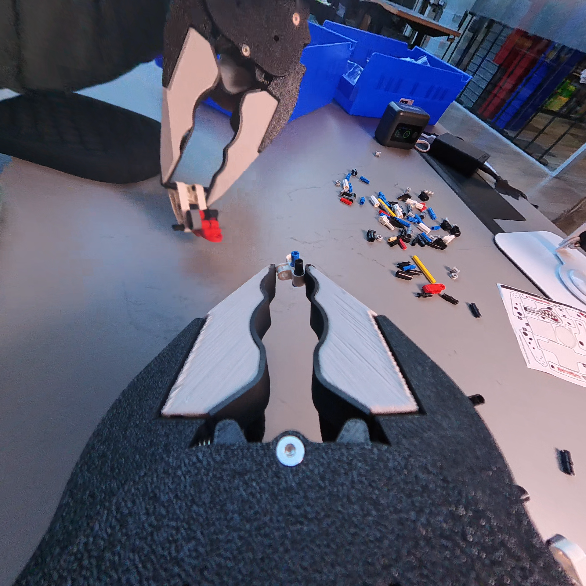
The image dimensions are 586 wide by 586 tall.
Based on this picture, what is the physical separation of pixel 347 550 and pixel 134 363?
163 mm

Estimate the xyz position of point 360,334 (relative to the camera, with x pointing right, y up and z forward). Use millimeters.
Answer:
(24, -15, 87)

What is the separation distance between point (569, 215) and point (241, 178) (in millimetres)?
2667

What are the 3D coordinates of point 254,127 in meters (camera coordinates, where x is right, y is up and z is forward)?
(-0.031, 0.134, 0.200)

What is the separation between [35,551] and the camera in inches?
4.20

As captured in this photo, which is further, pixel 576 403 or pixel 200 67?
pixel 576 403

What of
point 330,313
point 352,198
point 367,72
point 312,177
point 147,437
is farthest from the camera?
point 367,72

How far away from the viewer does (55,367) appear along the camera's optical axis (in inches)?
5.82

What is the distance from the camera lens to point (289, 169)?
0.34 meters

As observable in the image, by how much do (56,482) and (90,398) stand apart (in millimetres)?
39

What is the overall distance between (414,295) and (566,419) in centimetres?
15.3

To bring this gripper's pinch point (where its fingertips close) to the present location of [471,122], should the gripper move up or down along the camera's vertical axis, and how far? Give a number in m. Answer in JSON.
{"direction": "up", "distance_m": 2.445}

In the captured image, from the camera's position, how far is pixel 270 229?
0.26 m

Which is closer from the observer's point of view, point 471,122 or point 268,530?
point 268,530

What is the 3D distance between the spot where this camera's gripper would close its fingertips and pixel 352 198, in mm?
216

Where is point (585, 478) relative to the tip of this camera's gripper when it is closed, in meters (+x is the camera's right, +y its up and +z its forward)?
(0.215, -0.150, 0.027)

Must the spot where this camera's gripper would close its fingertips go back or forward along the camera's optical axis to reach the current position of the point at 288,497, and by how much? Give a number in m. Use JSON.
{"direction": "back", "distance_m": 0.107}

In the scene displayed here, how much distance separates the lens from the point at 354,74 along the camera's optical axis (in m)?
0.55

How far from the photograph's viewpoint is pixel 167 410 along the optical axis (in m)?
0.06

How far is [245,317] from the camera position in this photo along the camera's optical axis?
0.310 feet

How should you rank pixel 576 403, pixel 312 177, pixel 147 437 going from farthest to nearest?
pixel 312 177
pixel 576 403
pixel 147 437

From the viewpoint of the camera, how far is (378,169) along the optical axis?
1.323 feet

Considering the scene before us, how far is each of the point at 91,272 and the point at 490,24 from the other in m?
6.14

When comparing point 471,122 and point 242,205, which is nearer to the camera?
point 242,205

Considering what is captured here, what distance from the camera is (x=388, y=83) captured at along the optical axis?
490mm

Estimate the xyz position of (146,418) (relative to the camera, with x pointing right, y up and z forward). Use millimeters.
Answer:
(-36, -31, 61)

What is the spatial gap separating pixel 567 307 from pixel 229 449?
0.41 m
